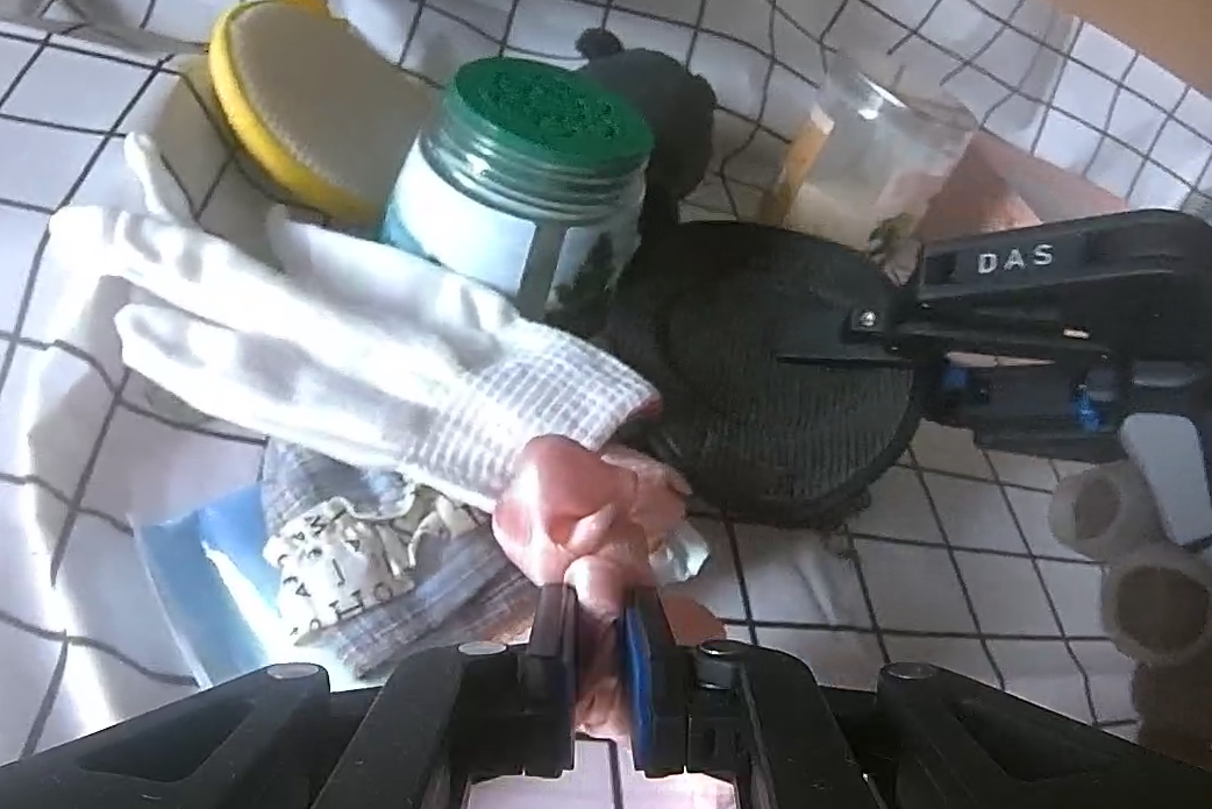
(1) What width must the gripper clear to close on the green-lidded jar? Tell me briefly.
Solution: roughly 72mm
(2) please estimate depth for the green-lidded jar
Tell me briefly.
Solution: Somewhere near 240mm.
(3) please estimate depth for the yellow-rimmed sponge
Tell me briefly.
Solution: It's roughly 293mm from the lens.
